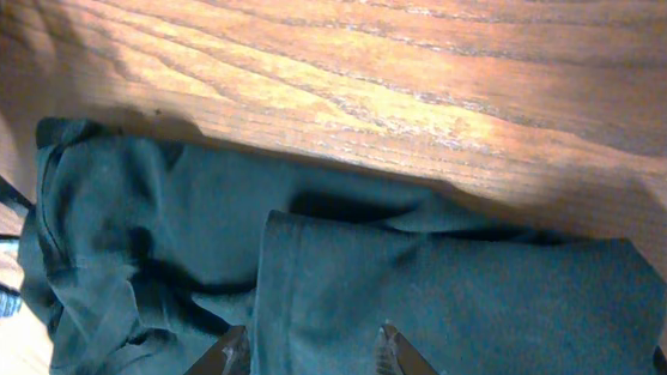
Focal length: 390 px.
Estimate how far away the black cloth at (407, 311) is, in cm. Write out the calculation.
True size ~ 40.6 cm
Opposite edges: (20, 253), (659, 349)
Size in pixels = sqrt((659 - 20)**2 + (349 - 253)**2) = 646 px
Depth = focal length * true size / size in pixels = 390 * 40.6 / 646 = 24.5 cm
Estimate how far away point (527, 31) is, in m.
0.186
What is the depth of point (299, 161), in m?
0.236
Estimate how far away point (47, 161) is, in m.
0.280
